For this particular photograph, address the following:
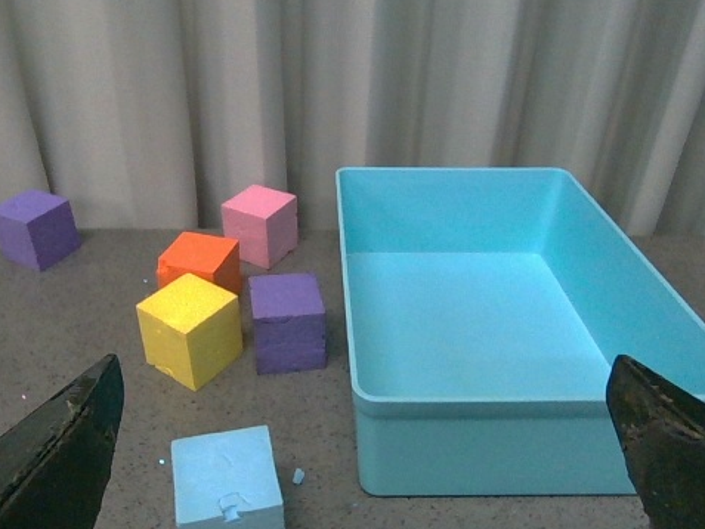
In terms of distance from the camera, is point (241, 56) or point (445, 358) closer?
point (445, 358)

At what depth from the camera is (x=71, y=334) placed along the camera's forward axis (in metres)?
0.52

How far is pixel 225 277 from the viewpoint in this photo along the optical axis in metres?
0.53

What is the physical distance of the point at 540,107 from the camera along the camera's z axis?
70.2 centimetres

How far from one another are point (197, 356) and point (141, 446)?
0.08 meters

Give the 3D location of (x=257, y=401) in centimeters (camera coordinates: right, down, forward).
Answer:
(-7.5, 10.7, 46.2)

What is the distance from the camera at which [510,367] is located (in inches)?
20.06

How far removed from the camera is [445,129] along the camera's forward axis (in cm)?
69.2

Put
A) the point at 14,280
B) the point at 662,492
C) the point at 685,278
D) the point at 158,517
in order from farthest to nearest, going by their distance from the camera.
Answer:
the point at 685,278, the point at 14,280, the point at 158,517, the point at 662,492

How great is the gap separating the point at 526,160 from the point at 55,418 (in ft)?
2.37

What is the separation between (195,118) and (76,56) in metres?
0.14

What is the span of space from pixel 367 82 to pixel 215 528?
1.518 feet

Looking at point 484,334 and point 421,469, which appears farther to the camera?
point 484,334

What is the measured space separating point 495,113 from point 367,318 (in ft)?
0.90

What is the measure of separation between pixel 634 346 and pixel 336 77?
1.301 feet

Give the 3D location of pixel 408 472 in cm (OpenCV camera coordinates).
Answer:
(3.5, 13.0, 37.8)

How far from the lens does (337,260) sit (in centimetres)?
64.9

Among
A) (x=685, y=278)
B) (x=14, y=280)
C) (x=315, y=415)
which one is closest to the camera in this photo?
(x=315, y=415)

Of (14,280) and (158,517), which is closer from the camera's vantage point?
(158,517)

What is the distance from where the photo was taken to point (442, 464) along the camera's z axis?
1.226 ft

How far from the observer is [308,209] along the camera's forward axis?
2.420 feet

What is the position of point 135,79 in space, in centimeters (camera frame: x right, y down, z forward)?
(-22.5, -19.2, 58.5)

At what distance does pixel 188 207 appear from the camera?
0.69m
